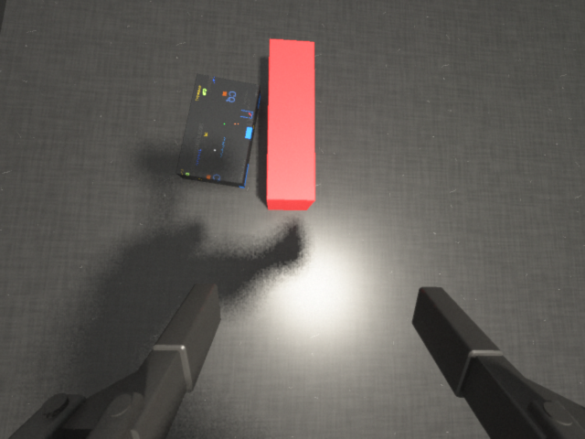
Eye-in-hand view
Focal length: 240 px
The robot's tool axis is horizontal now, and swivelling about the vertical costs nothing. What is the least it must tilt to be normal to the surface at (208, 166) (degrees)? 90°
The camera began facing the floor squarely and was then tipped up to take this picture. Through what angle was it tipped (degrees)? 8°
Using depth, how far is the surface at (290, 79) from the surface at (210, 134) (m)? 0.112 metres
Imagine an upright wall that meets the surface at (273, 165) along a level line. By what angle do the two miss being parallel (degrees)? 90°
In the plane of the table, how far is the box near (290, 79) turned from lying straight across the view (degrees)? 90°
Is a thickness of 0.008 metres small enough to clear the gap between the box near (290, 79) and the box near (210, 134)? Yes
